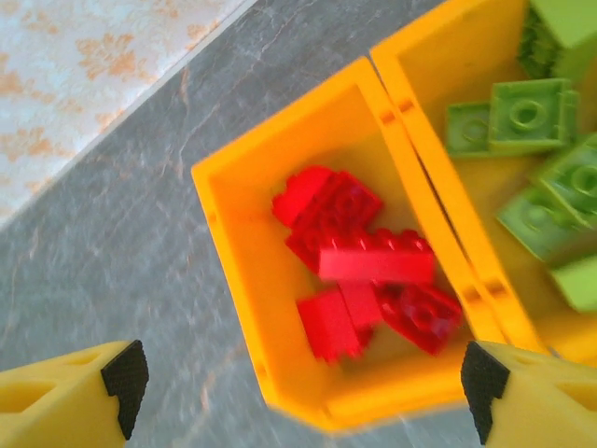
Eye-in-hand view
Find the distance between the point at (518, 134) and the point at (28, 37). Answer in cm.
The distance is about 35.3 cm.
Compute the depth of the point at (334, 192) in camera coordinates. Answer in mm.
Depth: 232 mm.
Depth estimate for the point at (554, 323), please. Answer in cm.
18.3 cm from the camera.
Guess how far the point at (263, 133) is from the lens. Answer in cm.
About 20.1 cm from the camera.
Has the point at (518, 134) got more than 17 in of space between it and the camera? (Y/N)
N
